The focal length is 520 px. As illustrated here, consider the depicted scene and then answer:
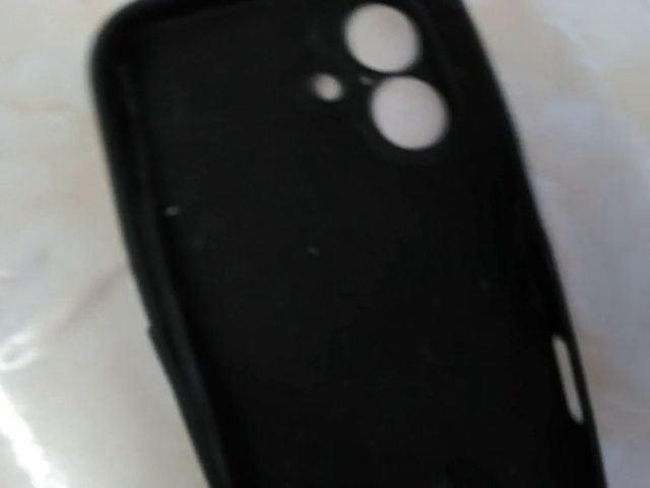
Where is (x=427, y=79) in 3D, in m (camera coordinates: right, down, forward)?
(0.023, -0.036, 0.109)

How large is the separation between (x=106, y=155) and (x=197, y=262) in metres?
0.028

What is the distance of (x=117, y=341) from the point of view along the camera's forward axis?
9.5cm

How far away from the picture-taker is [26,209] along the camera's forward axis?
0.094m

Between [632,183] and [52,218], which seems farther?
[632,183]

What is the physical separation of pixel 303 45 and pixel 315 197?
3.2 cm

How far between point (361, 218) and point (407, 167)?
0.048 feet

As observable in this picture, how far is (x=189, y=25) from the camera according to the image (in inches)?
3.92

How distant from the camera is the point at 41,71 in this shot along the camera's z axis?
0.317ft

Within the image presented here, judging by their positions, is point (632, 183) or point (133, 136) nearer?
point (133, 136)

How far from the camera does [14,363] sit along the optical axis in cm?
9.1

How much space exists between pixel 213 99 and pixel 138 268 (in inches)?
1.43

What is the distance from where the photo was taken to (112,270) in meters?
0.096

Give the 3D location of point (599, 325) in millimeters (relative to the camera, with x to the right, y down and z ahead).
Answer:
(66, 19, 112)

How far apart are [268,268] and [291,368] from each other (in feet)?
0.065

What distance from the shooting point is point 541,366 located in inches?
4.22

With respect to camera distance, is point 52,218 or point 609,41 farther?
point 609,41

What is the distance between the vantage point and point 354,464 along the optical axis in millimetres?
98

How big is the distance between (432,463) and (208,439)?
0.143 feet

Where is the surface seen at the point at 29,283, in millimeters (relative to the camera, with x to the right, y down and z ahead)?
(-57, 8, 93)

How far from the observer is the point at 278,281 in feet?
0.325
